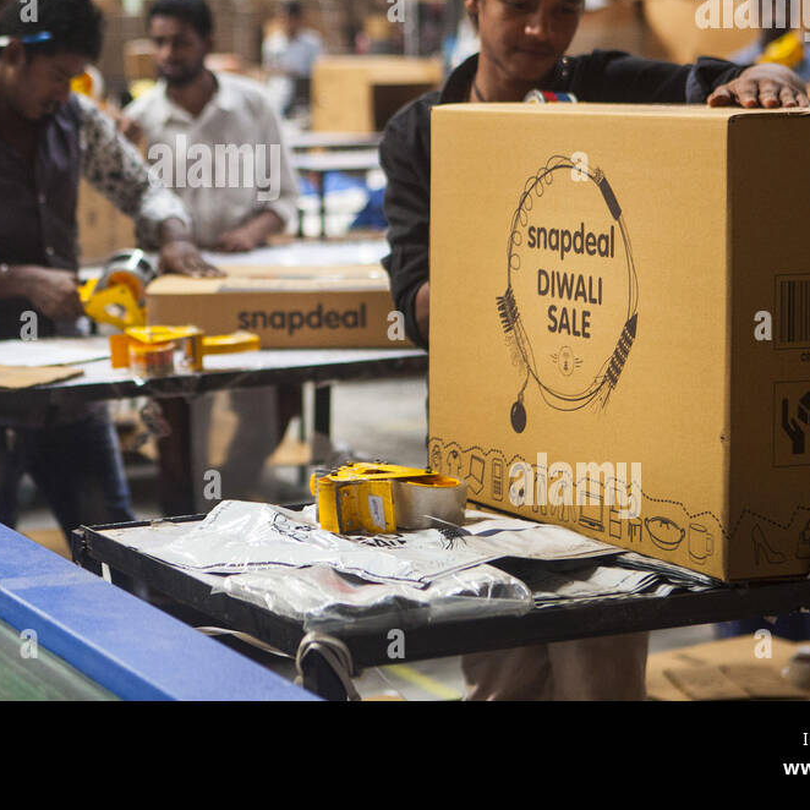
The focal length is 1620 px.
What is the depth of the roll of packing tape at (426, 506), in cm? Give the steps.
Edge pixels: (394, 503), (466, 503)
Real size ~ 8.1 cm
Apparent size = 466 - 394 = 72 px
Depth = focal length * real size / apparent size = 1620 * 8.1 / 72 = 182.2 cm
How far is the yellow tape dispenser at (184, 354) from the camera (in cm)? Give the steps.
Edge pixels: (109, 353), (260, 346)
Real size ~ 26.7 cm
Apparent size = sqrt((260 - 109)**2 + (353 - 346)**2) = 151 px
Depth = focal length * real size / apparent size = 1620 * 26.7 / 151 = 286.5 cm
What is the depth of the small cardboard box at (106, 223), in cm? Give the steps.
Edge pixels: (86, 181), (86, 266)
Real size ~ 26.0 cm
Apparent size = 266 - 181 = 85 px
Depth = focal length * real size / apparent size = 1620 * 26.0 / 85 = 495.5 cm
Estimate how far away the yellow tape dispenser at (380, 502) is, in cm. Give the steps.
Edge pixels: (315, 498), (466, 498)
Real size ~ 17.0 cm
Apparent size = 466 - 315 = 151 px
Depth = focal length * real size / apparent size = 1620 * 17.0 / 151 = 182.4 cm
